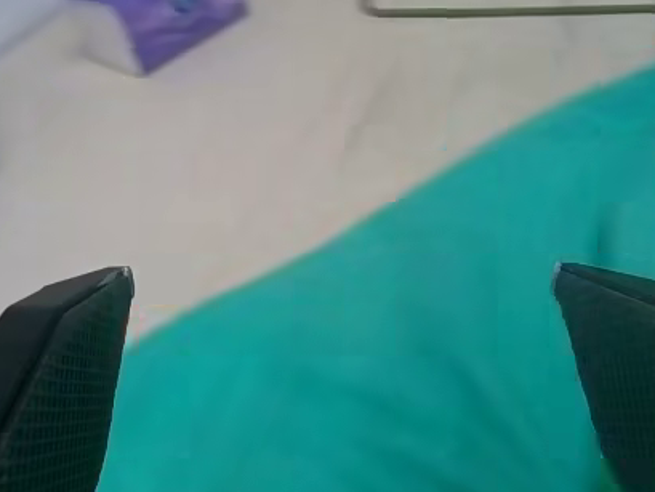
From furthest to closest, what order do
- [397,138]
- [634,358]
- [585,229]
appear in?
[397,138]
[585,229]
[634,358]

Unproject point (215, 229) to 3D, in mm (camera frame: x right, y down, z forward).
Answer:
(-58, -8, 323)

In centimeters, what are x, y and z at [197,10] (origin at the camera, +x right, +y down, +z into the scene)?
(-10.5, -19.1, 50.2)

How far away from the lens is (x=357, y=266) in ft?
0.896

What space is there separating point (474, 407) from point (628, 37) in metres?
0.280

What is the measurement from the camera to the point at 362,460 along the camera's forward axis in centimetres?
21.0

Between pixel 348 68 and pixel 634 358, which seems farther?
pixel 348 68

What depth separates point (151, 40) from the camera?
0.484m

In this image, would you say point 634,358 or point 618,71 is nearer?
point 634,358

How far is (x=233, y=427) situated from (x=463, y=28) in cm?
32.8

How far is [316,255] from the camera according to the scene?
28.7cm

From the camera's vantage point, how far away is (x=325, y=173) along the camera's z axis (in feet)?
1.120

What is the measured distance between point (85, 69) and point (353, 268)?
368 mm

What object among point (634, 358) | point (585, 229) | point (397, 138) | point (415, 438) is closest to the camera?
point (634, 358)

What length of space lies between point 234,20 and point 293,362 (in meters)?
0.378

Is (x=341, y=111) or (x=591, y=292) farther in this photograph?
(x=341, y=111)

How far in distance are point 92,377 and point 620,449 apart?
7.2cm

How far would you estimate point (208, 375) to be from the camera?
9.68 inches

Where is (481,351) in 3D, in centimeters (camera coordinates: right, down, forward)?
(5.5, 3.8, 23.3)

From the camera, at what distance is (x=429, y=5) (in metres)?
0.477

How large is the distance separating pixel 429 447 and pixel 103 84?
404 millimetres

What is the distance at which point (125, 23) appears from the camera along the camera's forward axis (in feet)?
1.536

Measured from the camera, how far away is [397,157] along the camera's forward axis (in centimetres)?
34.0
